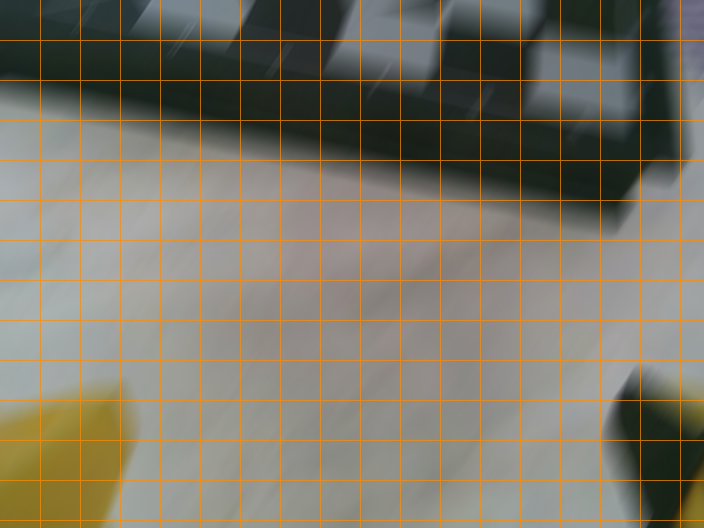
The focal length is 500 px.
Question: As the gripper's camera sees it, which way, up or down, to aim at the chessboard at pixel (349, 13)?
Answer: up

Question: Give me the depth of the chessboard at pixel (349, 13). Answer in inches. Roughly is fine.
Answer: about 8 inches

